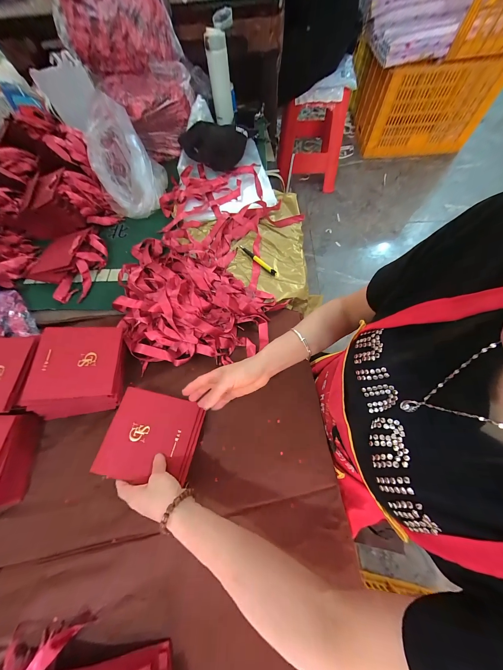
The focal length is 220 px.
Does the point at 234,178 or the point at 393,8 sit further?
the point at 393,8

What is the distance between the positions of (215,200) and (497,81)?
1.988 meters

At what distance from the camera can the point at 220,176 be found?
667mm

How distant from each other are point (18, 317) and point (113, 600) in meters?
0.560

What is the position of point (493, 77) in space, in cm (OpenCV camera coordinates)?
(139.3, -148.4, 126.6)

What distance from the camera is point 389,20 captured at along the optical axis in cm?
129.4

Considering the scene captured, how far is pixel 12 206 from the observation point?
60.9 centimetres

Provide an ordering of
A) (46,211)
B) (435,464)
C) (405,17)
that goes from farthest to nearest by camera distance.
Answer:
(405,17) > (46,211) > (435,464)

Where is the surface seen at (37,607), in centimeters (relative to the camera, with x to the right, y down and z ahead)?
(-31.6, 40.2, 32.4)

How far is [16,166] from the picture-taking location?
66.1 centimetres

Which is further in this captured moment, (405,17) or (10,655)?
(405,17)

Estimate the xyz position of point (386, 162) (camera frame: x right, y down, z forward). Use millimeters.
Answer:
(999, -1280, 1624)

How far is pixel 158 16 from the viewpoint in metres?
0.577

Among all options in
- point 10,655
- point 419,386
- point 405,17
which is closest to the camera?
point 419,386

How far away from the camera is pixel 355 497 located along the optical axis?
1.285ft

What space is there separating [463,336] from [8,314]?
0.765m

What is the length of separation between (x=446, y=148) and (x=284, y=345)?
7.331 feet

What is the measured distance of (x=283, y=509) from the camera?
359mm

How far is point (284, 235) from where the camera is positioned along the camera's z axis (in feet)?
1.940

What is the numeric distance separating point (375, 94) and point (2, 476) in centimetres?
252.0

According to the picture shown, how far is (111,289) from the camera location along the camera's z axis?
1.797ft

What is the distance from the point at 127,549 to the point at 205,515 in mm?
176

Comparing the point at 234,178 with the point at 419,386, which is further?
the point at 234,178
